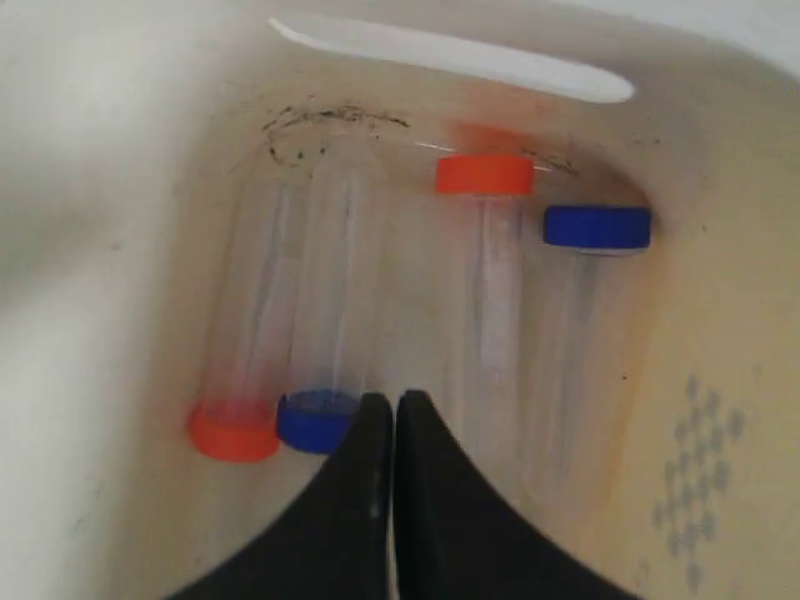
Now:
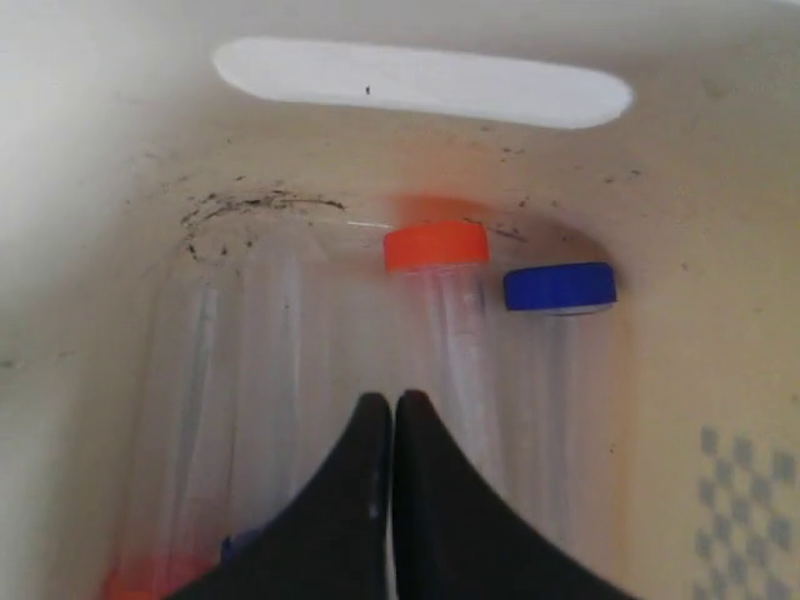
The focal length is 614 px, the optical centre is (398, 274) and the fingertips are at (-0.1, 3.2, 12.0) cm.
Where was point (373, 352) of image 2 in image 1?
[418, 262]
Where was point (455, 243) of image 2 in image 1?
[500, 176]
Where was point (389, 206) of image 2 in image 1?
[449, 130]
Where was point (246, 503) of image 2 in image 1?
[301, 372]
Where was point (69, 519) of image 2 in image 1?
[163, 359]
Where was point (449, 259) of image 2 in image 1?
[492, 190]
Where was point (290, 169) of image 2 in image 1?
[357, 92]
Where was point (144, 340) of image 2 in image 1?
[229, 225]
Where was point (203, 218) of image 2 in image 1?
[281, 126]
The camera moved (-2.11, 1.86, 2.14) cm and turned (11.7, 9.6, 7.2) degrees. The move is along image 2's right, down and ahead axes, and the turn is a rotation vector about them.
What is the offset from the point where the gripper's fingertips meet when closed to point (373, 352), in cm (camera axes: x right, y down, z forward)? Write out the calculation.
In image 1: (418, 262)
Lens distortion: small
Without the rotation = (418, 262) rotated by (-11.7, -9.6, -7.2) degrees = (320, 393)
Shift in x = 320 - 373 = -53 px
Pixels from centre = 320 - 398 = -78 px
Depth = (focal length * move right - pixels from centre * move ahead) / shift = (614 * (-2.11) - (-78) * 2.14) / (-53) = (-1295.54 - (-166.92)) / (-53) = -1128.62 / (-53) = 21.3 cm
Right of the camera = (x - centre x) * depth / focal length = (373 - 398) * 21.3 / 614 = -0.9 cm
Down from the camera = (y - centre y) * depth / focal length = (352 - 274) * 21.3 / 614 = 2.7 cm
Offset = (right, down, depth) - fingertips = (-0.9, 2.7, 21.3) - (-0.1, 3.2, 12.0) = (-0.8, -0.5, 9.3) cm
Would the fingertips close on that exact spot? no
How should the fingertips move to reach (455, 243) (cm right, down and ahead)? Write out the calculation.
In image 1: (500, 176)
Lens distortion: small
Without the rotation = (500, 176) rotated by (-11.7, -9.6, -7.2) degrees = (391, 297)
Shift in x = 391 - 455 = -64 px
Pixels from centre = 391 - 398 = -7 px
Depth = (focal length * move right - pixels from centre * move ahead) / shift = (614 * (-2.11) - (-7) * 2.14) / (-64) = (-1295.54 - (-14.98)) / (-64) = -1280.56 / (-64) = 20.0 cm
Right of the camera = (x - centre x) * depth / focal length = (455 - 398) * 20.0 / 614 = 1.9 cm
Down from the camera = (y - centre y) * depth / focal length = (243 - 274) * 20.0 / 614 = -1.0 cm
Offset = (right, down, depth) - fingertips = (1.9, -1.0, 20.0) - (-0.1, 3.2, 12.0) = (2.0, -4.2, 8.0) cm
Would the fingertips close on that exact spot? no
